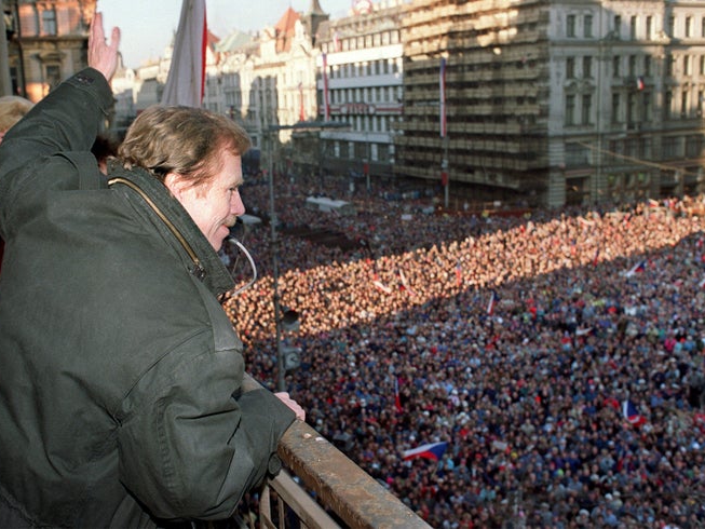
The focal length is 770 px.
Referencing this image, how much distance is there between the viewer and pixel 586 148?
160 feet

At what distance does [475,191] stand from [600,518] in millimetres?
43292

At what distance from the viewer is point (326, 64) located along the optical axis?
71.0 m

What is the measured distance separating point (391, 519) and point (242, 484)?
50 centimetres

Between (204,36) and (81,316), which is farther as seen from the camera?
(204,36)

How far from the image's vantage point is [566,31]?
156ft

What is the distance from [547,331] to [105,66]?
53.8ft

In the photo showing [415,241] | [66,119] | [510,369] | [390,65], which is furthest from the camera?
[390,65]

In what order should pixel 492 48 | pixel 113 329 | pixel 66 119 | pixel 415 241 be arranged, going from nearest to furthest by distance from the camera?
1. pixel 113 329
2. pixel 66 119
3. pixel 415 241
4. pixel 492 48

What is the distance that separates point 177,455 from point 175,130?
32.4 inches

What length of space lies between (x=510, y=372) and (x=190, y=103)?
11.4 m

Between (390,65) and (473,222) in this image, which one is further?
(390,65)

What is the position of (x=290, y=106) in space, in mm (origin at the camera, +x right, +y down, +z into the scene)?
(-6173, -15856, 77522)

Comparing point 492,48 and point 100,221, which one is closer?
point 100,221

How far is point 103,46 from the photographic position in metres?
2.67

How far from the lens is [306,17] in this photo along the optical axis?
7693 cm

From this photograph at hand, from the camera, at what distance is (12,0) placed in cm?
3406

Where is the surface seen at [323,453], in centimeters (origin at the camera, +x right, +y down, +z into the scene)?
(-9, 56, 230)

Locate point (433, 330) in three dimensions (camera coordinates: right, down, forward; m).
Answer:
(1.94, 1.59, 18.59)

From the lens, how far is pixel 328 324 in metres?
19.6

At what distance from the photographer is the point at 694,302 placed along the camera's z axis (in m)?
19.7

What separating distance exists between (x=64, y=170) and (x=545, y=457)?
1090cm

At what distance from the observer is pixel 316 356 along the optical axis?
652 inches
